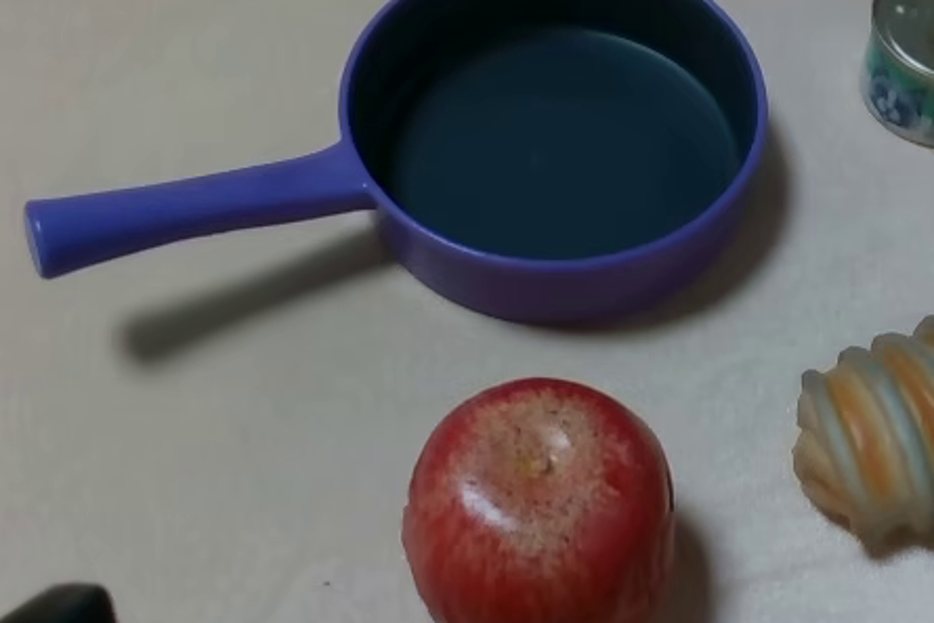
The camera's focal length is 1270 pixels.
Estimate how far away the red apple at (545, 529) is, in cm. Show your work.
True size ≈ 7.5 cm
Endpoints: (434, 430), (647, 619)
Size in the image = √((647 − 434)² + (619 − 430)²) = 285 px
Distance from the camera = focal length × true size ÷ size in the image = 1270 × 7.5 ÷ 285 = 33.4 cm
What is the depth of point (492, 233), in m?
0.440
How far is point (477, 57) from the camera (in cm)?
48.2
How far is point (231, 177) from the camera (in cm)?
39.7
